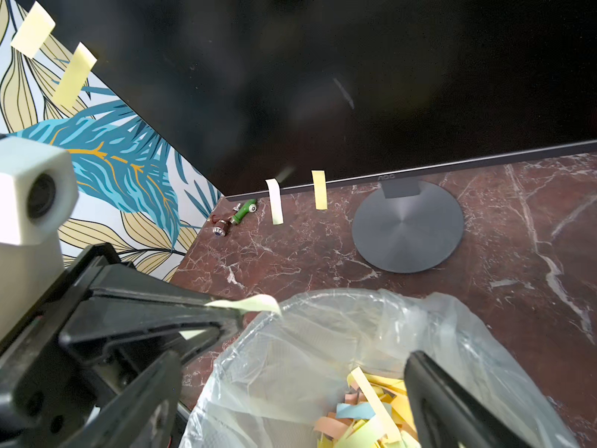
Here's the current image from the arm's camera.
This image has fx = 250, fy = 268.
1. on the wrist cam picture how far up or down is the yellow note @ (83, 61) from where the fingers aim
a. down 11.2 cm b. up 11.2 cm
b. up 11.2 cm
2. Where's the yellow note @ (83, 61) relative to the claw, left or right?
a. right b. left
b. left
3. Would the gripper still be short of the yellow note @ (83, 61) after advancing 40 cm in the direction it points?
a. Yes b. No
b. No
